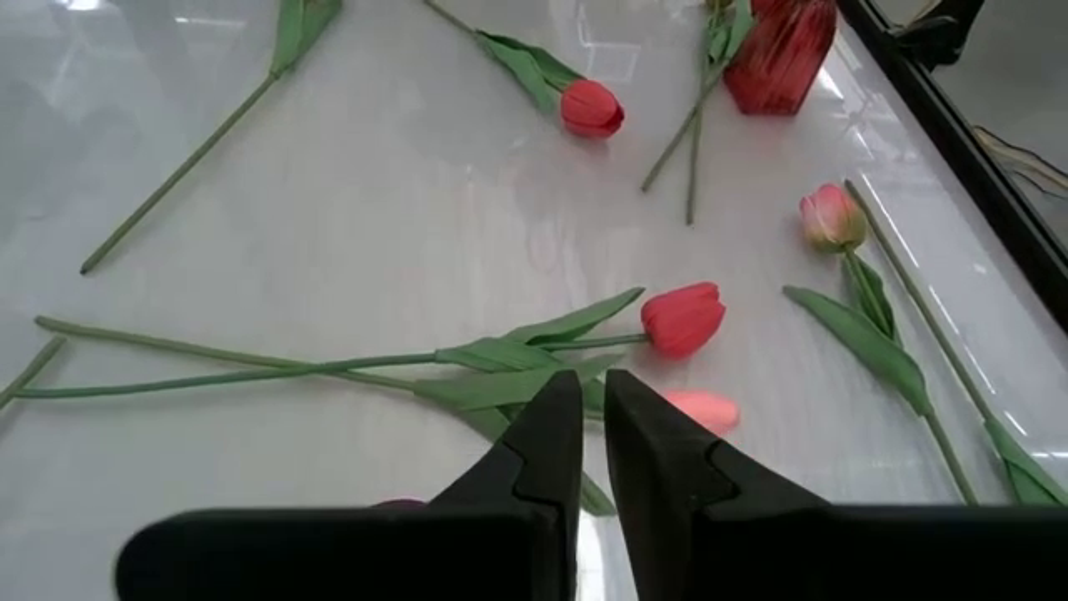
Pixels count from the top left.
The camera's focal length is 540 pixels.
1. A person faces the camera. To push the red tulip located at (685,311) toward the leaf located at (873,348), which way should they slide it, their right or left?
Left.
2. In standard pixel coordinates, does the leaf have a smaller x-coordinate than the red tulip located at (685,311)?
No.
